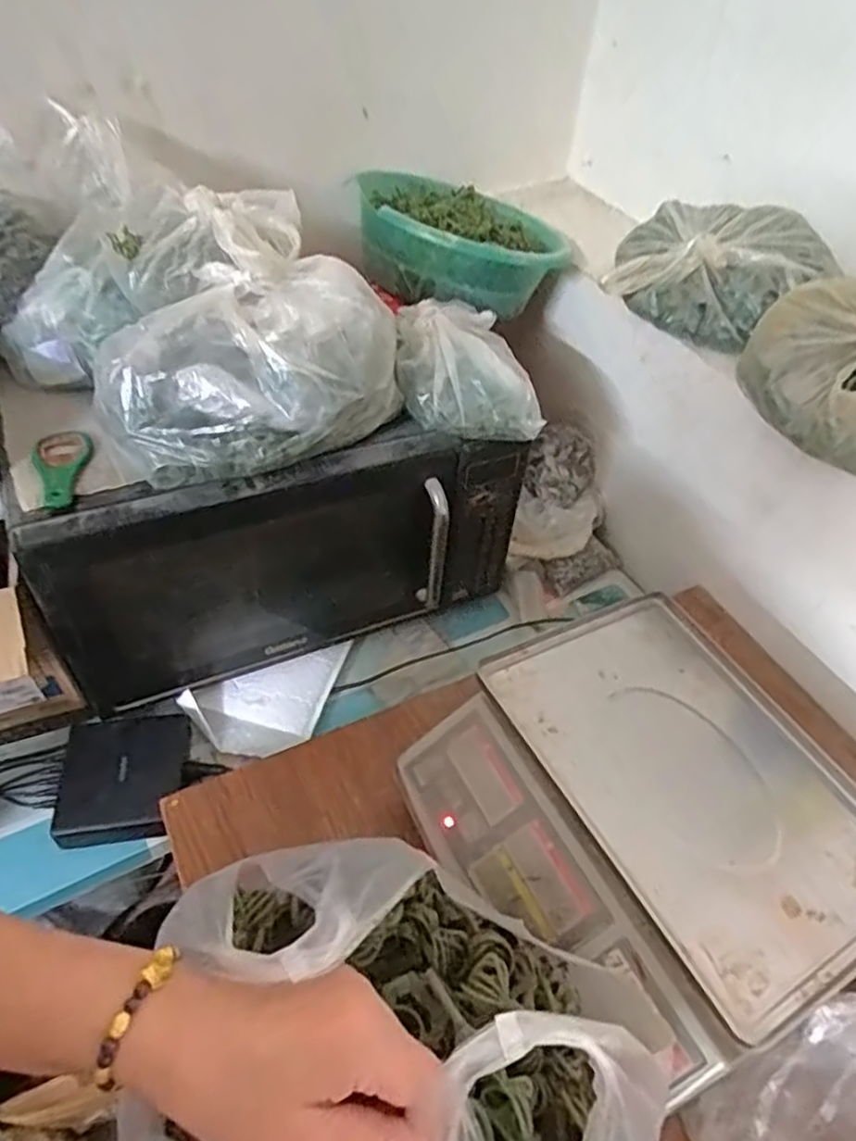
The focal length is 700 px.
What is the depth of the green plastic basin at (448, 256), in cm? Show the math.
Edges: (359, 219), (571, 261)
Physical size ≈ 24.7 cm
Size in pixels = √((571 − 359)² + (261 − 219)²) = 216 px
Depth = focal length × physical size / size in pixels = 700 × 24.7 / 216 = 80.0 cm
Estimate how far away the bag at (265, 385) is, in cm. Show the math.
Edges: (98, 417), (394, 316)
Physical size ≈ 25.0 cm
Size in pixels = √((394 − 98)² + (417 − 316)²) = 313 px
Depth = focal length × physical size / size in pixels = 700 × 25.0 / 313 = 55.9 cm
